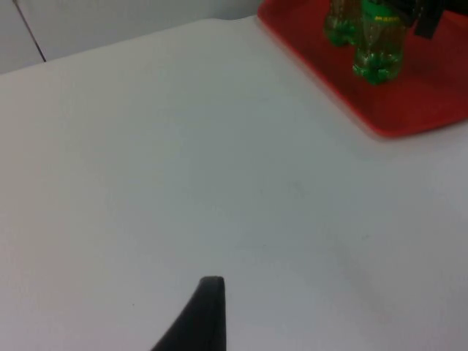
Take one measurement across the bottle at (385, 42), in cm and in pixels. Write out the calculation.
Physical size ≈ 5.9 cm
Edge pixels: (357, 39), (402, 45)
Size in the image = √((402 − 357)² + (45 − 39)²) = 45 px
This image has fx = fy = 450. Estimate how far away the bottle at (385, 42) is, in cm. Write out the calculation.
Depth = focal length × physical size ÷ size in the image = 450 × 5.9 ÷ 45 = 59.0 cm
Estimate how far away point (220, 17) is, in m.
0.75
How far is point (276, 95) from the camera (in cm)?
60.3
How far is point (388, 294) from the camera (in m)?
0.41
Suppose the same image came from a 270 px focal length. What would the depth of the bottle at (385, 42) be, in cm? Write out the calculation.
Depth = focal length × physical size ÷ size in the image = 270 × 5.9 ÷ 45 = 35.4 cm
